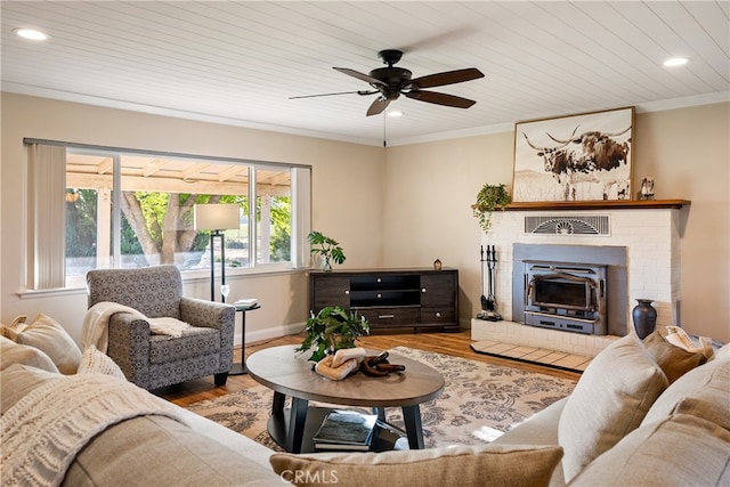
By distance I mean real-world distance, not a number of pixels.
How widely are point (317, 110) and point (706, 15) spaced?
3.20 metres

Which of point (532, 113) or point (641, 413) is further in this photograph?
point (532, 113)

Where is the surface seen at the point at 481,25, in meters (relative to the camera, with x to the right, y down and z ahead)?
(0.67, -1.24, 2.87)

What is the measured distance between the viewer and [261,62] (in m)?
3.46

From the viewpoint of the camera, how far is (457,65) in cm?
357

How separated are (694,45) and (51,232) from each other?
495 cm

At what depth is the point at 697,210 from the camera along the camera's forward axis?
15.1 feet

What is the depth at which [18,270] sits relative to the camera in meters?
4.05

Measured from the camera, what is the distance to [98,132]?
4.44 meters

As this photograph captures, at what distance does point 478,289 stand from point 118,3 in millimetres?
4779

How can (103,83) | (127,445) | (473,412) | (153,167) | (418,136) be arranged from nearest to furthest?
(127,445), (473,412), (103,83), (153,167), (418,136)

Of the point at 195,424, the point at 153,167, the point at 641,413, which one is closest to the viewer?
the point at 641,413

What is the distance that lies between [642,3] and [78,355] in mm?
3124

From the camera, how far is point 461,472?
852 mm

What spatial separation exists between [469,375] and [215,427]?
8.71ft

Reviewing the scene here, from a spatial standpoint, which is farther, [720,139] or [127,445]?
[720,139]

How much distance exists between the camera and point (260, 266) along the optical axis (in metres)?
5.77

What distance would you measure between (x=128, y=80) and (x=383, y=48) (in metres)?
2.07

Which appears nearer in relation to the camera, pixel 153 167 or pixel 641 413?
pixel 641 413

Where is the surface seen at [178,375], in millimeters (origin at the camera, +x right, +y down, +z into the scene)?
(-1377, 977, 3715)

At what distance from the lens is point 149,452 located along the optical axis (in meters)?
0.89

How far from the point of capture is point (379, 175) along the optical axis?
6965 millimetres

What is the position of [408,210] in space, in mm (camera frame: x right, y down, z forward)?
(591, -445, 6773)
